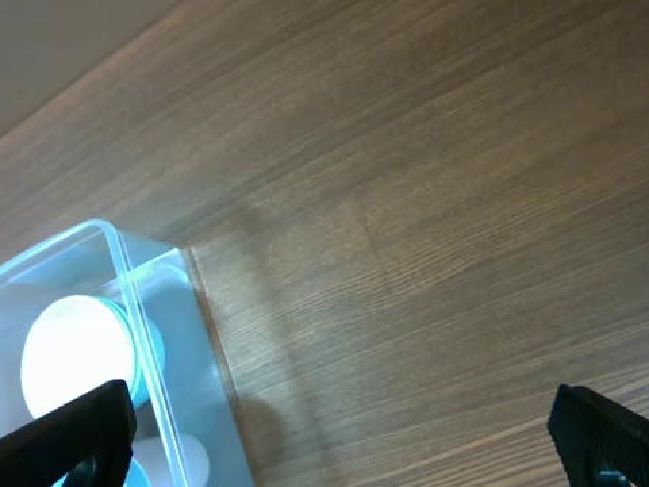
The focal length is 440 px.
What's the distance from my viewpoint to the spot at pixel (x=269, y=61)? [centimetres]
43.2 cm.
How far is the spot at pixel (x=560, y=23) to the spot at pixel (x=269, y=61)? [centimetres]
It comes to 26.1 cm.
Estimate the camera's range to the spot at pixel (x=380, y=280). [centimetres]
It's 36.5 cm away.
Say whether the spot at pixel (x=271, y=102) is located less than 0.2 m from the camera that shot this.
No.
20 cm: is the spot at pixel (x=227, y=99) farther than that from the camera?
Yes.
